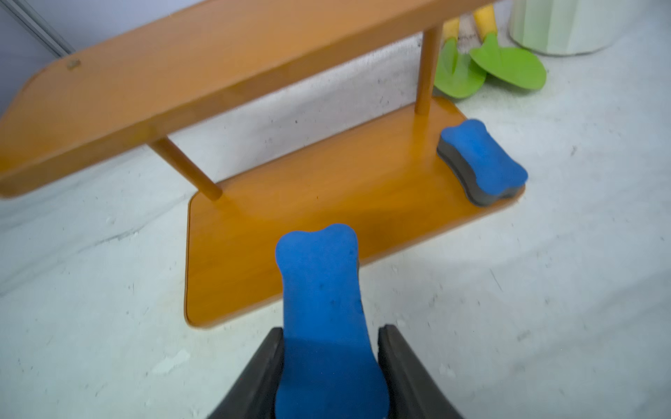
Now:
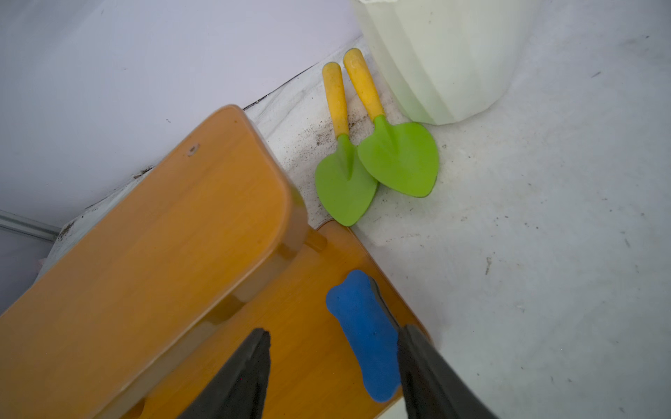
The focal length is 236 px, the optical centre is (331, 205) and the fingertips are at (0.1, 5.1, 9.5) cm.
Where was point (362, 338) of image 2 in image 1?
[477, 157]
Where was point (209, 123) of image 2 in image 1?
out of view
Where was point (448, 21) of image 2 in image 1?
out of view
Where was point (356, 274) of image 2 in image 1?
[473, 121]
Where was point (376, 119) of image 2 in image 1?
[488, 35]
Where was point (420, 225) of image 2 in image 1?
[517, 117]
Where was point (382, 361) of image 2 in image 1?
[495, 171]
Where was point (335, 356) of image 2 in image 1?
[431, 181]
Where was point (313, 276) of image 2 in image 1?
[413, 131]
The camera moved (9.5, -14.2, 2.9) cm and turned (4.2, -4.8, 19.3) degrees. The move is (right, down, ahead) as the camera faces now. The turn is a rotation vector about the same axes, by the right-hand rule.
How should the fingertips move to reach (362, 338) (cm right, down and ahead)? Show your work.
Match in image 1: (477, 157)
Lens distortion: small
Corrected for the turn = (477, 157) rotated by (-4.2, 4.8, -19.3) degrees = (480, 122)
Parallax in y = 122 - 338 = -216 px
Pixels from centre = 122 - 205 = -83 px
Depth = (focal length * move down - pixels from centre * move ahead) / parallax = (236 * (-14.2) - (-83) * 2.9) / (-216) = (-3351.2 - (-240.7)) / (-216) = -3110.5 / (-216) = 14.4 cm
Right of the camera ~ 1.9 cm
Down from the camera ~ 7.6 cm
From the fingertips = (right, down, depth) - fingertips = (1.9, 7.6, 14.4) - (0.1, 5.1, 9.5) = (1.8, 2.5, 4.9) cm
Is that point where the fingertips would close? no
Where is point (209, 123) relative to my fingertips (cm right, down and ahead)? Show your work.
Match in image 1: out of view, so can't triangulate
Depth by eye ~ 12.7 cm
Right of the camera ~ -6.6 cm
Down from the camera ~ -4.1 cm
From the fingertips = (right, down, depth) - fingertips = (-6.6, -4.1, 12.7) - (0.1, 5.1, 9.5) = (-6.7, -9.2, 3.2) cm
Is that point where the fingertips would close? no
